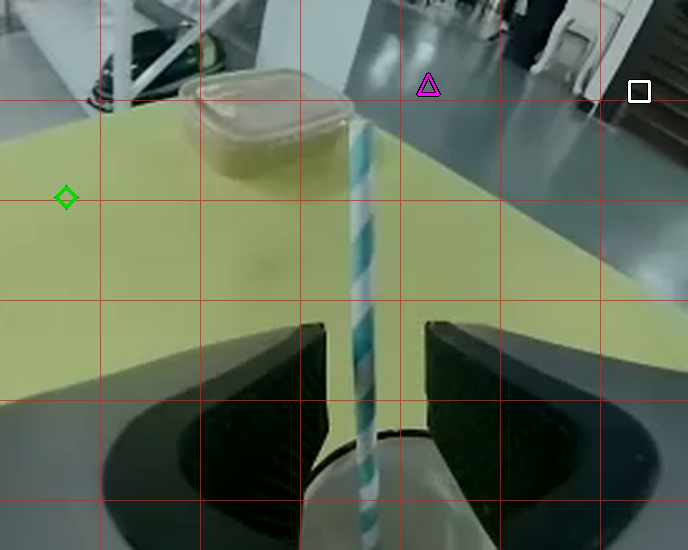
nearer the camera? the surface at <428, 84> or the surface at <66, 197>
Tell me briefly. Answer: The closer one is the surface at <66, 197>.
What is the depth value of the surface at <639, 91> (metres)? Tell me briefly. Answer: It's 2.02 m away.
